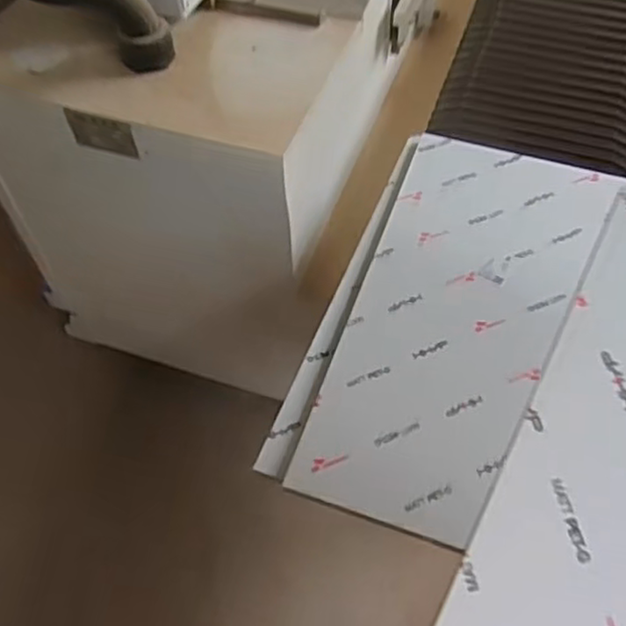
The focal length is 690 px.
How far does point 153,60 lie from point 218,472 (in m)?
0.853

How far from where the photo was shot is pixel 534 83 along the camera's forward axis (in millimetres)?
1153

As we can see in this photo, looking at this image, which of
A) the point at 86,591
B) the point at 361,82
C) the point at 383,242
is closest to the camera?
the point at 383,242

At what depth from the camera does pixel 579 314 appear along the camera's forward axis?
21.11 inches

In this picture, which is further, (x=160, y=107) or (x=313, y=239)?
(x=313, y=239)

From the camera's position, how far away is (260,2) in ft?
3.330

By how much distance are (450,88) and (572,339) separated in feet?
2.496

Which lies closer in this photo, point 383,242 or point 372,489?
point 372,489

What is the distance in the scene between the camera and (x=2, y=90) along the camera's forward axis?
0.923m

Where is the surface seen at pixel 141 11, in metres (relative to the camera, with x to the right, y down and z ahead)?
(-0.223, -0.393, 0.872)

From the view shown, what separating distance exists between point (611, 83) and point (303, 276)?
628 mm

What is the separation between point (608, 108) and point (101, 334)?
3.411 feet

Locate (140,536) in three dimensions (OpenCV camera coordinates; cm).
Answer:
(-34.9, 44.9, 146.7)

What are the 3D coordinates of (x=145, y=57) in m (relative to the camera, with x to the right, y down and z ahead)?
(-0.233, -0.357, 0.939)

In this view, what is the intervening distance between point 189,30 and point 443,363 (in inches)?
24.02

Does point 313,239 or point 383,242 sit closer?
point 383,242

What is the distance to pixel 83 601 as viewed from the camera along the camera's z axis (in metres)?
1.446

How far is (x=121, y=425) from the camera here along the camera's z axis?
1.524 m

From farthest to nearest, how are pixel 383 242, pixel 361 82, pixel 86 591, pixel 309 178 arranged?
pixel 86 591 → pixel 361 82 → pixel 309 178 → pixel 383 242

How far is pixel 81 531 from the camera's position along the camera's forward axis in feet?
4.855

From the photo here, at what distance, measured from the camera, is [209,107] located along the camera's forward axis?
0.916 metres

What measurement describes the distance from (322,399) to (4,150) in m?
0.634

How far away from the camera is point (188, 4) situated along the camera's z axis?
946mm
